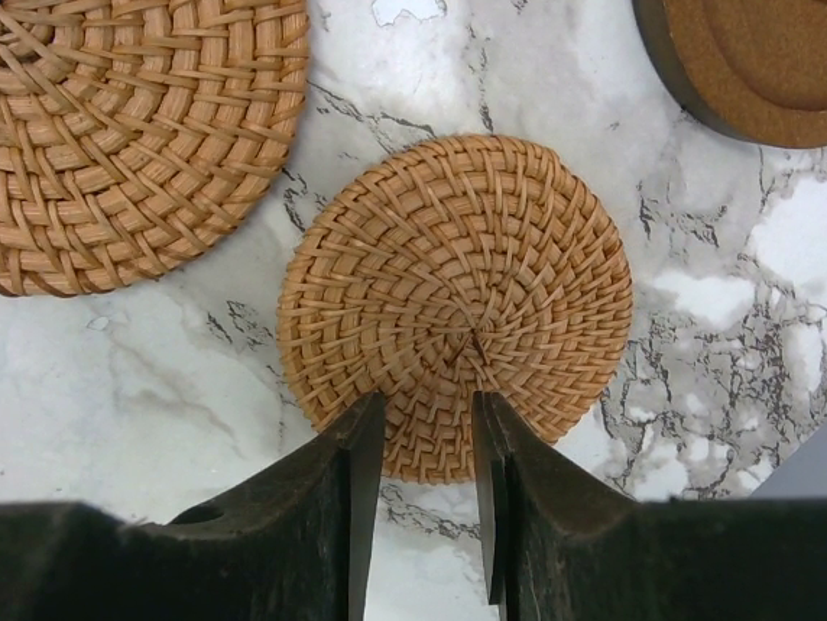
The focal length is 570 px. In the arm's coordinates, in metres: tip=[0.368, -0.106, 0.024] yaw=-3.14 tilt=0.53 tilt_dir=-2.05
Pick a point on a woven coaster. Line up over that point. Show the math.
Woven coaster: pixel (464, 269)
Where the gripper would land: (423, 393)
Gap right in the image ~ 0.010 m
Gap up in the image ~ 0.034 m
Image right, in the arm's axes = (cos(yaw), sin(yaw)) = (cos(-3.14), sin(-3.14)) = (-1.000, -0.002)
Image up, in the arm's axes = (-sin(yaw), cos(yaw)) = (0.002, -1.000)
Move = gap right * image right + gap up * image up = 0.010 * (-1.000, -0.002) + 0.034 * (0.002, -1.000) = (-0.010, -0.034) m
Goal = tip + move = (0.368, -0.106) + (-0.010, -0.034) = (0.358, -0.140) m
Distance to move = sqrt((-0.010)**2 + (-0.034)**2) = 0.035 m
Lined up already (within 0.02 m)? 0.035 >= 0.02, so no
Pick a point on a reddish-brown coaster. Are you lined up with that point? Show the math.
Reddish-brown coaster: pixel (782, 62)
Where the gripper would land: (423, 393)
Gap right in the image ~ 0.093 m
Gap up in the image ~ 0.082 m
Image right, in the arm's axes = (cos(yaw), sin(yaw)) = (cos(-3.14), sin(-3.14)) = (-1.000, -0.002)
Image up, in the arm's axes = (-sin(yaw), cos(yaw)) = (0.002, -1.000)
Move = gap right * image right + gap up * image up = 0.093 * (-1.000, -0.002) + 0.082 * (0.002, -1.000) = (-0.093, -0.082) m
Goal = tip + move = (0.368, -0.106) + (-0.093, -0.082) = (0.275, -0.188) m
Distance to move = sqrt((-0.093)**2 + (-0.082)**2) = 0.124 m
Lined up (within 0.02 m)? 0.124 >= 0.02, so no
